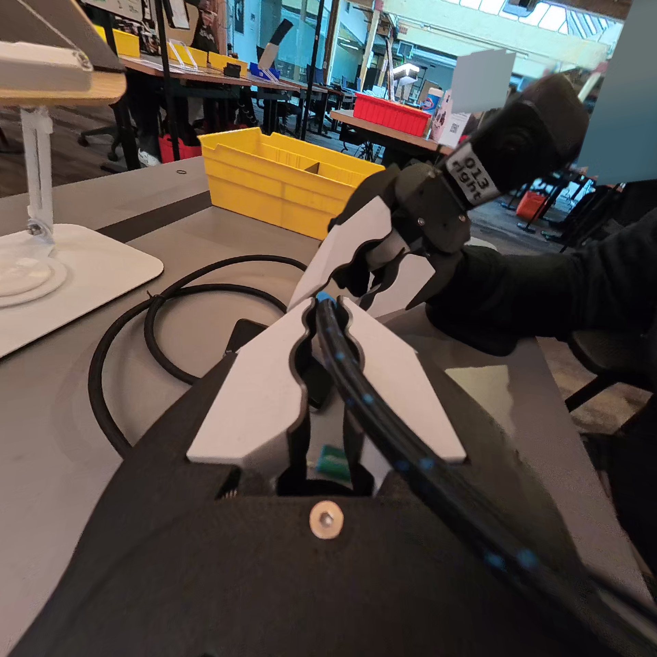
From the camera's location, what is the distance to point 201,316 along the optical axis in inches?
11.46

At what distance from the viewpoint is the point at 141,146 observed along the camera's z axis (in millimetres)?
2305

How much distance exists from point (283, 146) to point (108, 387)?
1.863ft

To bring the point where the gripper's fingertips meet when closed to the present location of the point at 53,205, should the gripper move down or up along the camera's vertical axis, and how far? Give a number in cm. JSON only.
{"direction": "up", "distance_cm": 15.6}

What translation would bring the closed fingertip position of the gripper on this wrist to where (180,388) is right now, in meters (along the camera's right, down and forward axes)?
(-0.122, 0.065, 0.075)

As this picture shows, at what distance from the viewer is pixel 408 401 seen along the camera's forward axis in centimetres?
7.7

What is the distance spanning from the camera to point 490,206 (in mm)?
4304

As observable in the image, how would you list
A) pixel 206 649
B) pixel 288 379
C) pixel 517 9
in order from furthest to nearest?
pixel 517 9 → pixel 288 379 → pixel 206 649

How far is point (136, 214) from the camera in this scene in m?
0.41

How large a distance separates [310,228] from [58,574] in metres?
0.46

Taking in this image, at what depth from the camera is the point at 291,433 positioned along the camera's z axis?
0.225ft

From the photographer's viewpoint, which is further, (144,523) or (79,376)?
(79,376)

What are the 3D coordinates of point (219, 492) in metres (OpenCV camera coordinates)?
(-0.023, 0.034, 0.057)

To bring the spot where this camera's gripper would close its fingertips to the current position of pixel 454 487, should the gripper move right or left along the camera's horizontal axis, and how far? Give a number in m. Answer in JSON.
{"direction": "right", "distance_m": 0.026}

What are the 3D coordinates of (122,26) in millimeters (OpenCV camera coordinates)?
(-1389, -2035, 1857)

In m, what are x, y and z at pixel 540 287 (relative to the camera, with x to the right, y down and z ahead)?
(0.266, -0.052, 0.346)

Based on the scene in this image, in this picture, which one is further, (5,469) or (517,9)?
(517,9)

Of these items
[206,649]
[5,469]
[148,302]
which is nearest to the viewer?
[206,649]

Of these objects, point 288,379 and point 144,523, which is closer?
point 144,523

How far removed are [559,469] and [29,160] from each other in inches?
22.33

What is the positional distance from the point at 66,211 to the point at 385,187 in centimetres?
44.4

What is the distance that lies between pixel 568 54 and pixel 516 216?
11.533ft

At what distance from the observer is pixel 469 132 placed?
1544mm

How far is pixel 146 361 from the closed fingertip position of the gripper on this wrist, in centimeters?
18.4

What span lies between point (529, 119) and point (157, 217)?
0.46m

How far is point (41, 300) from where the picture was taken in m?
0.26

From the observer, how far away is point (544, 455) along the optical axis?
25.8cm
